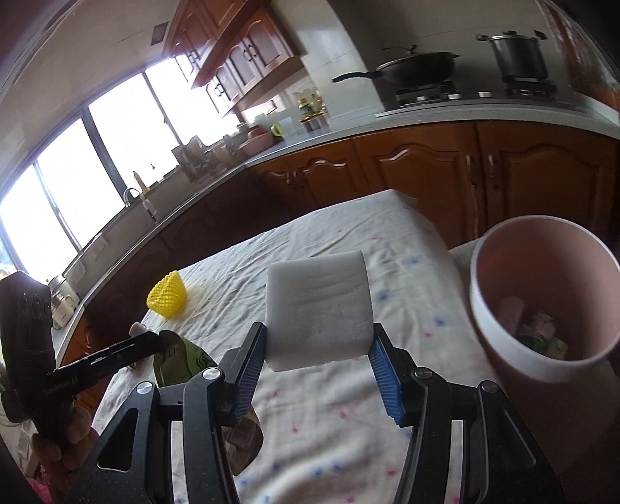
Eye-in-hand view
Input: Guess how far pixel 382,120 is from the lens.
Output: 63.2 cm
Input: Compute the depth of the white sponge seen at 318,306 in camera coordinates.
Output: 11.5 cm
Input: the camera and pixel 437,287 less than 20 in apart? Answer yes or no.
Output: yes
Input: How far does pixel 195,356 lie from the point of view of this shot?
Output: 16.1 cm
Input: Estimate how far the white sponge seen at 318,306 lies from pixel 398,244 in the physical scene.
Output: 22.6 cm
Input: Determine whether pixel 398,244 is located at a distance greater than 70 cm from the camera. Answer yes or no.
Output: no
